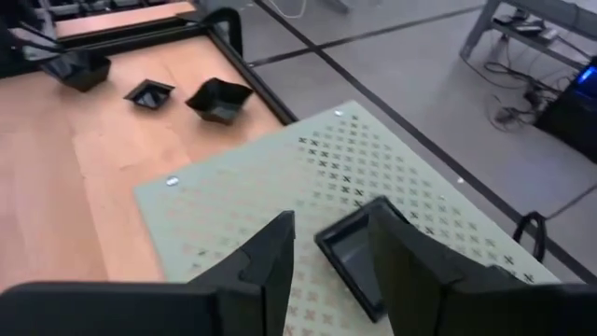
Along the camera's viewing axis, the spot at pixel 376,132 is 29.3 centimeters out.
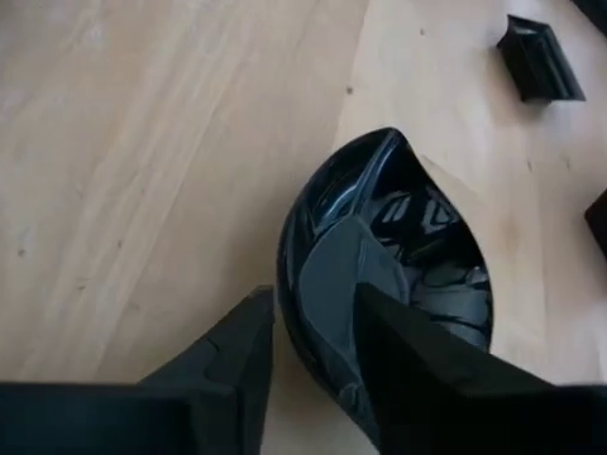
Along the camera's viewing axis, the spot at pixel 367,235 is 12.3 centimeters out.
